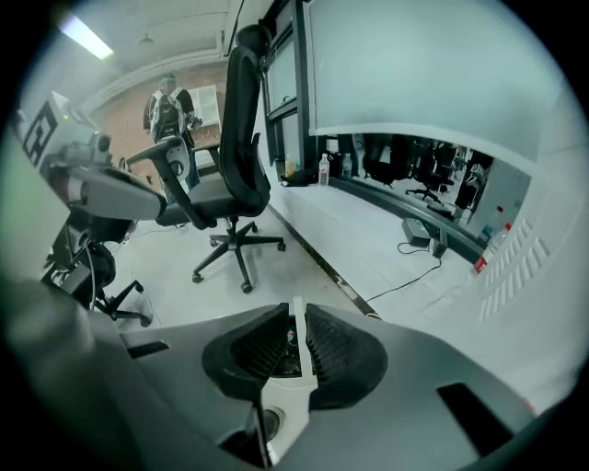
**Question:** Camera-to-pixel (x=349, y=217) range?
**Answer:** 0.610 m, roughly.

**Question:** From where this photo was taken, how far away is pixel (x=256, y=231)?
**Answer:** Somewhere near 1.241 m.

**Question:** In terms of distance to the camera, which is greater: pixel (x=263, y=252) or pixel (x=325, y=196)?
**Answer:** Farther: pixel (x=263, y=252)

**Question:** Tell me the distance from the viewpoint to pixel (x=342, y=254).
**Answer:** About 0.636 m from the camera.

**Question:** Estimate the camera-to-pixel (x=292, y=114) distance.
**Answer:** I'd say 1.251 m.

